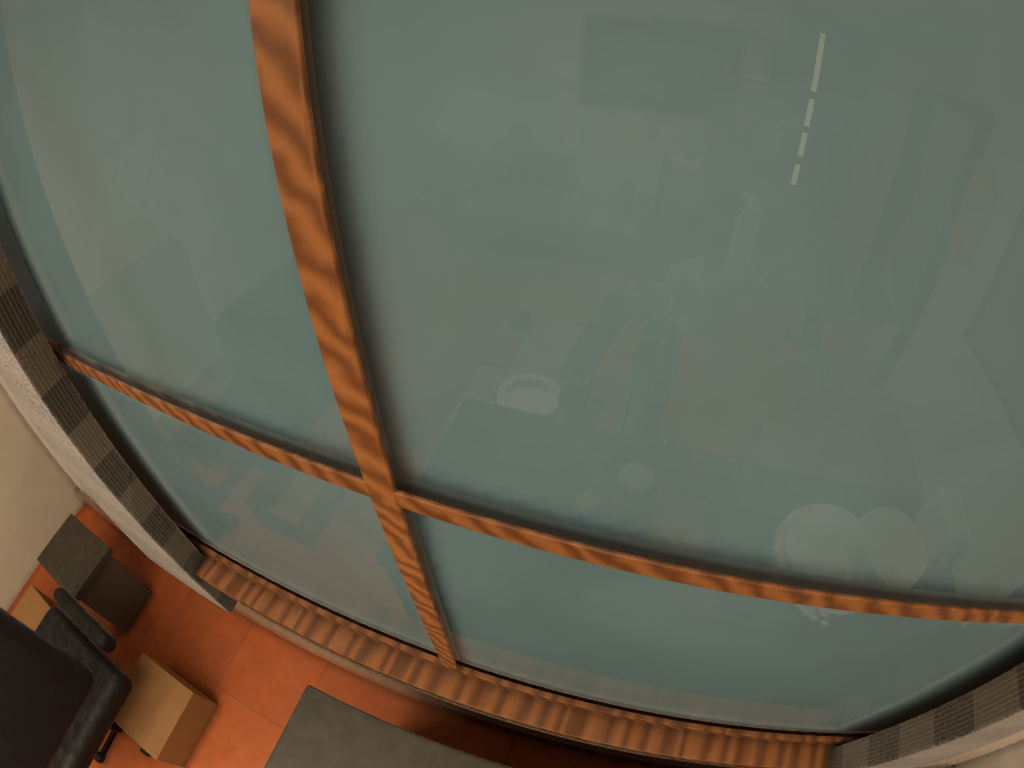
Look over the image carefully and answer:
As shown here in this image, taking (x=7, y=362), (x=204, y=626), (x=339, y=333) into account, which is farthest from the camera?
(x=204, y=626)

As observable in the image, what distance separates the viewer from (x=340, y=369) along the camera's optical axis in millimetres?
399

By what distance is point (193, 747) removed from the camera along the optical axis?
135.5cm

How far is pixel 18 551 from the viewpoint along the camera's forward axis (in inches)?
67.34

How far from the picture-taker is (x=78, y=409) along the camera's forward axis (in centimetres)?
75.3

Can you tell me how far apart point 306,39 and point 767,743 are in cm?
143.2

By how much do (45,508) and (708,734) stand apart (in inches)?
134.15

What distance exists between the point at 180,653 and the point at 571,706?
6.246 feet

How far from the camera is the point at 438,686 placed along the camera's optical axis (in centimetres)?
99.3

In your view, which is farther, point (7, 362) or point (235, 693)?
point (235, 693)

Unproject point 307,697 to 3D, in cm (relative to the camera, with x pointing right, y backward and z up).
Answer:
(-48.9, -93.9, -75.0)

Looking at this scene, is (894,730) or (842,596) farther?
(894,730)

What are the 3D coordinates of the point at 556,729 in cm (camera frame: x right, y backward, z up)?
(10.0, -91.6, -77.9)

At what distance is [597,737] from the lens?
0.898 m

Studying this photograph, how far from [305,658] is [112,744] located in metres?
1.146

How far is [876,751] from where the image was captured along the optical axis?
24.44 inches

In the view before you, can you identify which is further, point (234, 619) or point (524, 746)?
point (234, 619)

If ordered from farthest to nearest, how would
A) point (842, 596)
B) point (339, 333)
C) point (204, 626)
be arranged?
point (204, 626)
point (842, 596)
point (339, 333)

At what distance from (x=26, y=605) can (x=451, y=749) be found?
2.361 m

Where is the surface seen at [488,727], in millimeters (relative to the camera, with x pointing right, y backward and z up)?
(-92, -1593, -1339)

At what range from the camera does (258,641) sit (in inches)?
70.60

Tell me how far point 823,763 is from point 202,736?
2245mm

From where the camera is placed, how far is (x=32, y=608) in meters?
1.401
